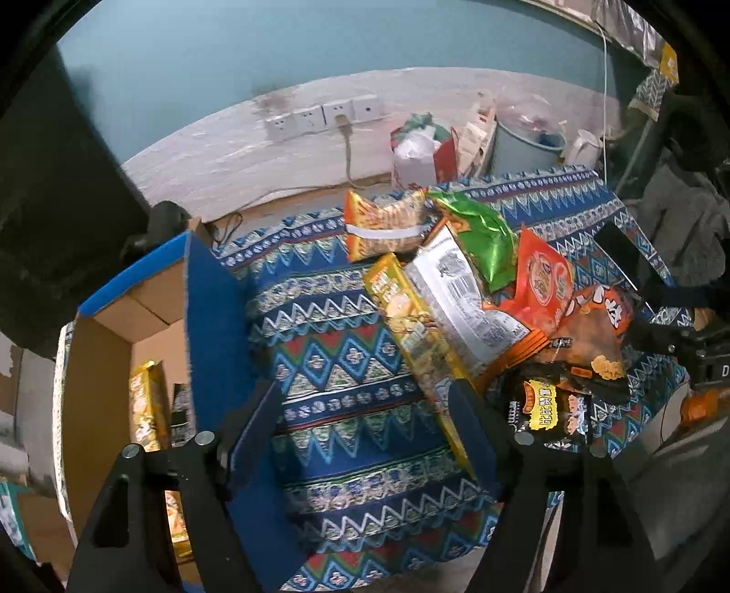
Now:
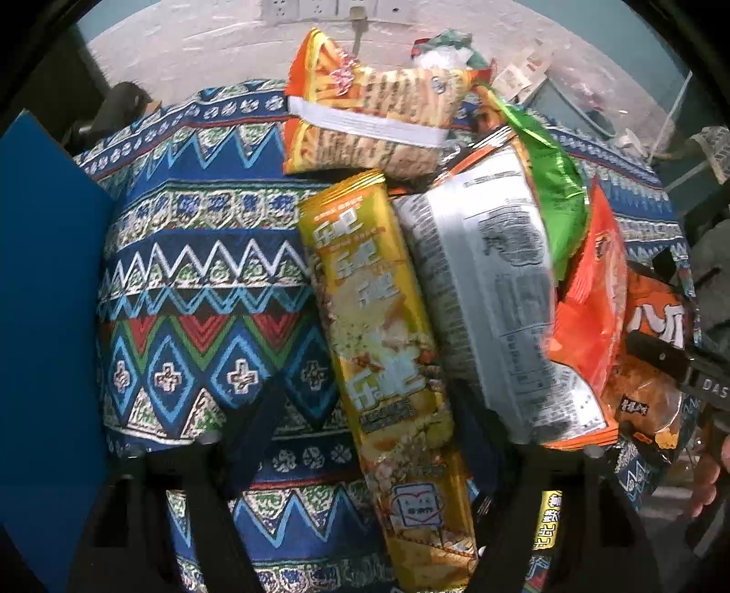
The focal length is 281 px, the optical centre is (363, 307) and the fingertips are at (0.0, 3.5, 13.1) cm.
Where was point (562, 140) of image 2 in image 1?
[498, 190]
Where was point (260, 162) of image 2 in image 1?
[336, 258]
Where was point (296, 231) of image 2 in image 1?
[364, 288]
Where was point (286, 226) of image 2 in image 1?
[359, 287]
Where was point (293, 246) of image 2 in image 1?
[364, 295]
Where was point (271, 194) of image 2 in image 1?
[347, 273]
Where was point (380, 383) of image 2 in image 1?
[413, 337]
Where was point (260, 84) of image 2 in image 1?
[318, 213]
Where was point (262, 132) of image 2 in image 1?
[330, 242]
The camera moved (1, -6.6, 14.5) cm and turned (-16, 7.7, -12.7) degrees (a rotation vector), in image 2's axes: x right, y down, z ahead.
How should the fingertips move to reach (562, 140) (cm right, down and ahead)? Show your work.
In image 1: (498, 190)
Lens distortion: too large to triangulate
Estimated depth ≈ 17.2 cm
Right of the camera ≈ 18.3 cm
Down from the camera ≈ -15.3 cm
From the fingertips = (right, down, depth) − fingertips = (18.3, -15.3, 17.2) − (0.0, 3.5, 13.1) = (18.3, -18.8, 4.1) cm
Between the fingers? no
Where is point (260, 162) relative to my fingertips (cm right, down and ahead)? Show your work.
In image 1: (336, 258)
Lens distortion: too large to triangulate
Estimated depth ≈ 13.9 cm
Right of the camera ≈ -5.9 cm
Down from the camera ≈ -8.4 cm
From the fingertips = (right, down, depth) − fingertips = (-5.9, -8.4, 13.9) − (0.0, 3.5, 13.1) = (-5.9, -11.9, 0.8) cm
Between the fingers? no
